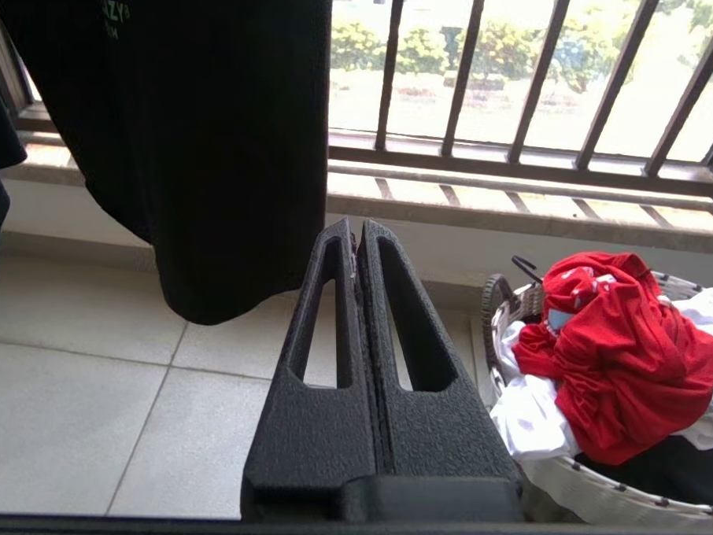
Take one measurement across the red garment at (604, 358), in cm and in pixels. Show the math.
Physical size ≈ 16.7 cm
Opposite edges: (557, 395), (672, 307)
Apparent size = √((672 − 557)² + (395 − 307)²) = 145 px
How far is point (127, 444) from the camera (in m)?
0.87
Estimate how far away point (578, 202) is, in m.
0.94
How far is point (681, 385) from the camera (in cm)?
51.4
